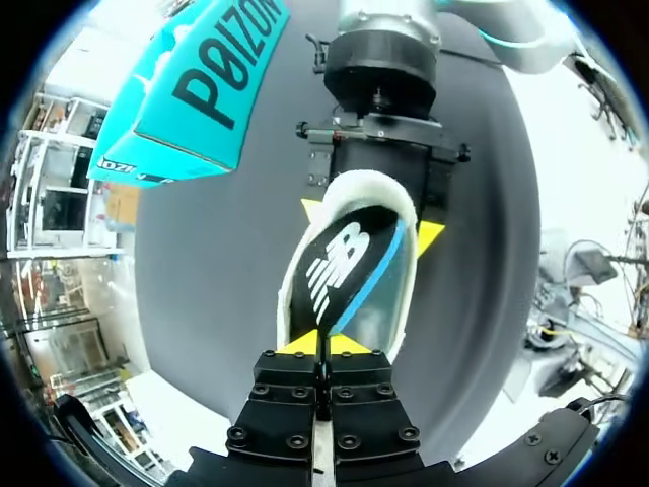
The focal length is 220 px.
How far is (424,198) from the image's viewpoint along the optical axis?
150mm

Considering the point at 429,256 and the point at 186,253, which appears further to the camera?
the point at 186,253

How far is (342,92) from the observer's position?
0.376ft

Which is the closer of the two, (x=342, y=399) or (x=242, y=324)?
(x=342, y=399)

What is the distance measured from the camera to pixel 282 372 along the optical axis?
7.8 centimetres

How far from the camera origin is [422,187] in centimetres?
19.4

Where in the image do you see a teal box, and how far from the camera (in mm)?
(192, 92), 147 mm

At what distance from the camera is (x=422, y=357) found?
0.641ft

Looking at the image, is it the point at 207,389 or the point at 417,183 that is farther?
the point at 207,389

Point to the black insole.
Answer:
(345,269)

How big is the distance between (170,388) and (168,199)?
1.368ft

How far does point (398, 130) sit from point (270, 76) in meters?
0.248

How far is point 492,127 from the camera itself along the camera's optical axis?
165 millimetres

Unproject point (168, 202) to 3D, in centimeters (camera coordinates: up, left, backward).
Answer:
(8.4, 27.8, -29.7)

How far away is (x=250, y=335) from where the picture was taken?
25.1cm

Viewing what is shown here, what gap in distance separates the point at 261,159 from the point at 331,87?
0.520ft

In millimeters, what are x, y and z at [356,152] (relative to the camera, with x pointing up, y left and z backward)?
(104, -32, -211)

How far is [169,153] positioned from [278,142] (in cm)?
13.1

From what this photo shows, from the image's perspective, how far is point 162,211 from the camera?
303mm
